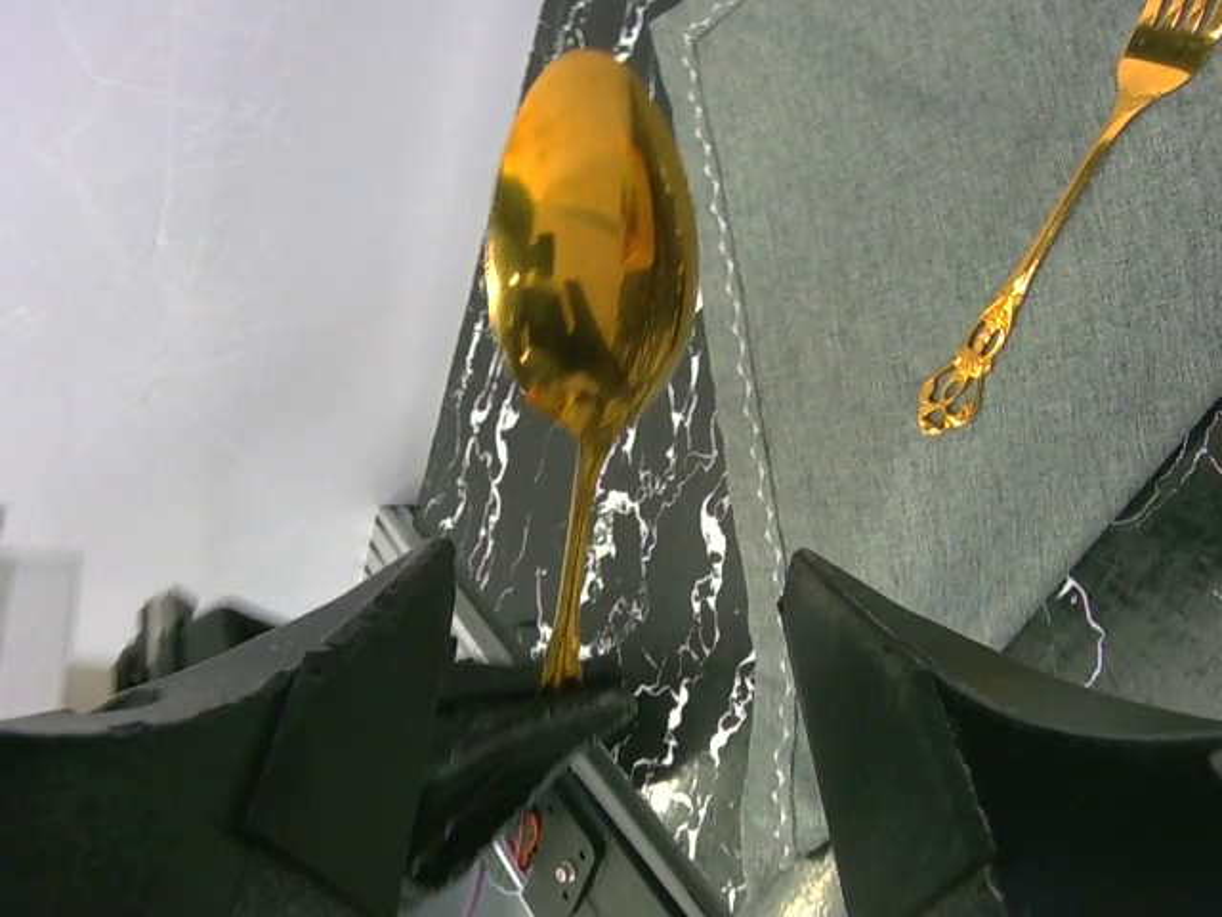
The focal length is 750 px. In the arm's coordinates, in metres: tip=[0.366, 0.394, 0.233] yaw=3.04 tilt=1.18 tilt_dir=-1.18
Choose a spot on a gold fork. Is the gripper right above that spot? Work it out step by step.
Gold fork: at (1173, 39)
Going straight down, the gripper lands at: (1024, 542)
Offset right in the image ≈ 0.057 m
Offset up in the image ≈ 0.171 m
Image right, in the arm's axes = (cos(yaw), sin(yaw)) = (cos(3.04), sin(3.04)) = (-0.995, 0.101)
Image up, in the arm's axes = (-sin(yaw), cos(yaw)) = (-0.101, -0.995)
Move = offset right * image right + offset up * image up = 0.057 * (-0.995, 0.101) + 0.171 * (-0.101, -0.995) = (-0.074, -0.164) m
Goal = tip + move = (0.366, 0.394) + (-0.074, -0.164) = (0.292, 0.230) m
Distance to move = sqrt((-0.074)^2 + (-0.164)^2) = 0.180 m
Lined up (within 0.02 m)? 0.180 >= 0.02, so no
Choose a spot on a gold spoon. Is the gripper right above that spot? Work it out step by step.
Gold spoon: at (592, 247)
Going straight down, the gripper lands at: (1024, 542)
Offset right in the image ≈ 0.013 m (as if seen from straight overhead; perspective puts the point's pixel left of the landing spot)
Offset up in the image ≈ 0.058 m
Image right, in the arm's axes = (cos(yaw), sin(yaw)) = (cos(3.04), sin(3.04)) = (-0.995, 0.101)
Image up, in the arm's axes = (-sin(yaw), cos(yaw)) = (-0.101, -0.995)
Move = offset right * image right + offset up * image up = 0.013 * (-0.995, 0.101) + 0.058 * (-0.101, -0.995) = (-0.019, -0.056) m
Goal = tip + move = (0.366, 0.394) + (-0.019, -0.056) = (0.347, 0.338) m
Distance to move = sqrt((-0.019)^2 + (-0.056)^2) = 0.059 m
Lined up (within 0.02 m)? 0.059 >= 0.02, so no
